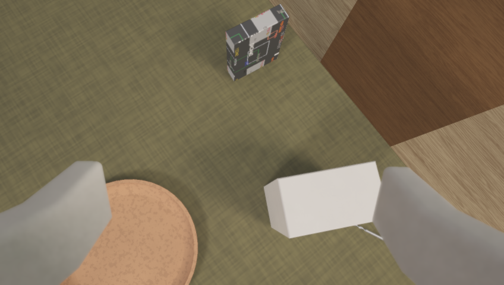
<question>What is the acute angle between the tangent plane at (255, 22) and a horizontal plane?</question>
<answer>0 degrees</answer>
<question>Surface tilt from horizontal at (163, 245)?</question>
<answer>0 degrees</answer>
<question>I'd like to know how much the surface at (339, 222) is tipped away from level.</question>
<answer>0 degrees</answer>
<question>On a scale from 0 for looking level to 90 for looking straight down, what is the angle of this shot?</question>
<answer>78 degrees</answer>
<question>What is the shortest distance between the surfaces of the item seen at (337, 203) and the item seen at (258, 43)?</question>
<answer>13 centimeters</answer>
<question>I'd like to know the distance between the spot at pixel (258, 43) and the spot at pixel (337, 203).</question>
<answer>18 centimeters</answer>
